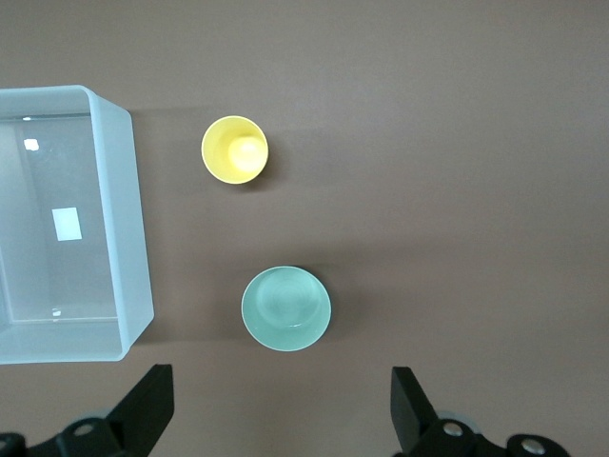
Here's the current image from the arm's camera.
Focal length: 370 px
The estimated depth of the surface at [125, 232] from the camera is 46.3 centimeters.
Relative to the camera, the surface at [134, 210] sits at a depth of 49.6 centimeters.
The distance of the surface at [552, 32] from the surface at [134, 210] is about 58.6 centimeters.
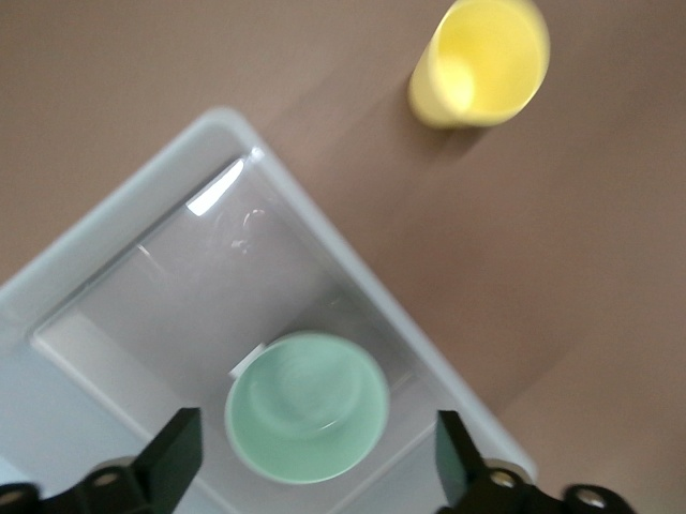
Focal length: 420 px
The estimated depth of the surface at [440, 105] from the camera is 28.1 centimeters.
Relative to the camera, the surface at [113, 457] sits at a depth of 34.1 centimeters.
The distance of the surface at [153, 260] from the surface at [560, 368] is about 36.6 centimeters.
